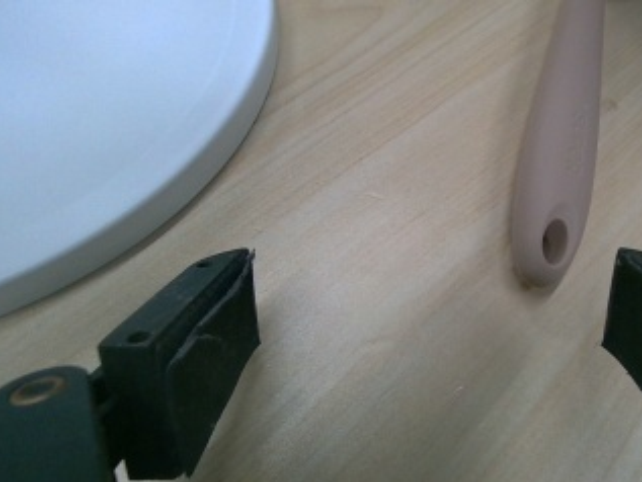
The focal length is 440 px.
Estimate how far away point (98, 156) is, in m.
0.114
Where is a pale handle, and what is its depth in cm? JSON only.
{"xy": [553, 177], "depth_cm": 12.8}
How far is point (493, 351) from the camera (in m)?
0.119
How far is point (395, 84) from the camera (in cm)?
15.4
